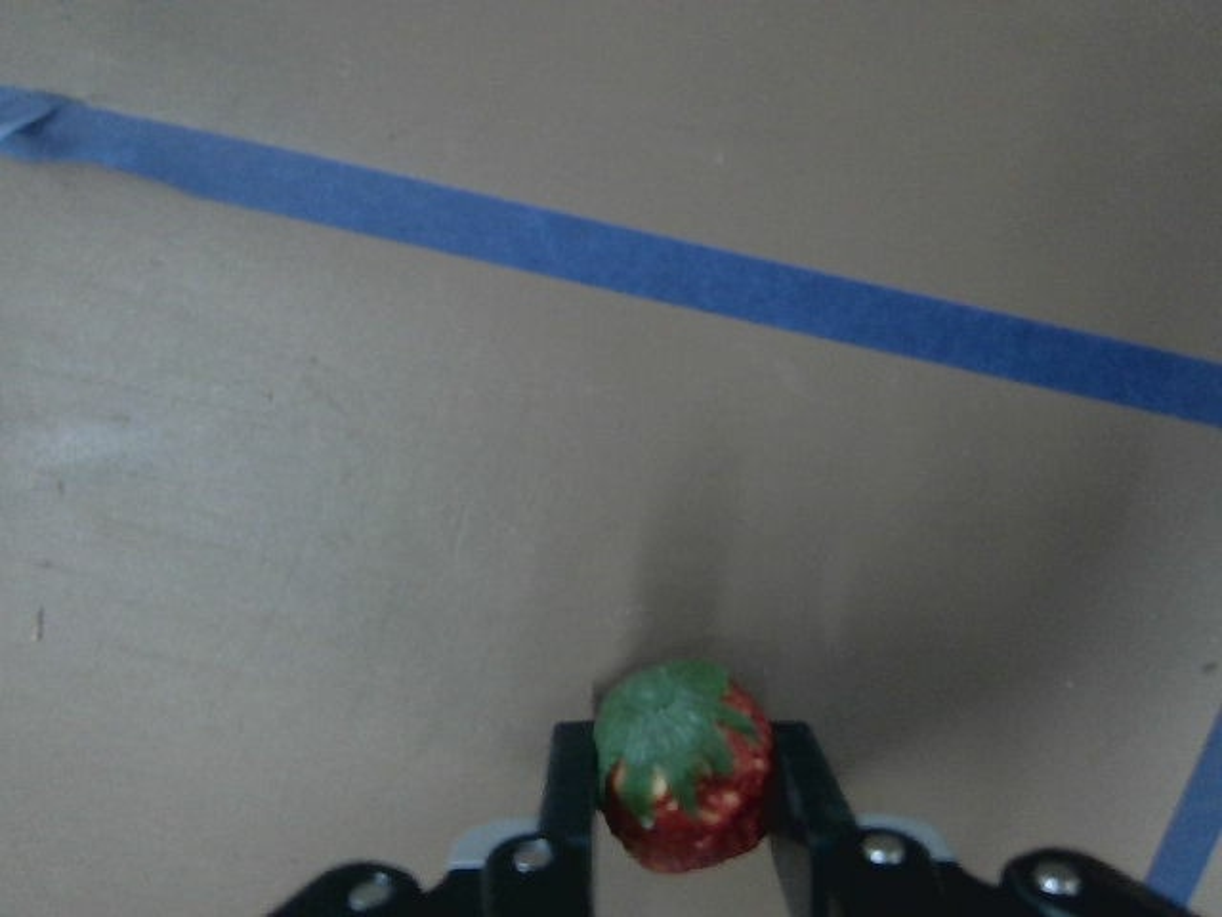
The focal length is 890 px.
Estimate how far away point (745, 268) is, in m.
0.142
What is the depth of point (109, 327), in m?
0.146
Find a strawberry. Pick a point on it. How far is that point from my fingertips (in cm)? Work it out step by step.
Where the fingertips would meet: at (680, 780), depth ≈ 16.0 cm
Strawberry: at (680, 734), depth ≈ 13.8 cm
Ahead = object depth - fingertip depth = 13.8 - 16.0 = -2.2 cm
Right of the fingertips ≈ -0.2 cm
Down from the fingertips ≈ -1.5 cm
Total distance = √(ahead² + right² + down²) = √((-2.2)² + (-0.2)² + (-1.5)²) = 2.7 cm
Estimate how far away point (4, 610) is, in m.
0.159
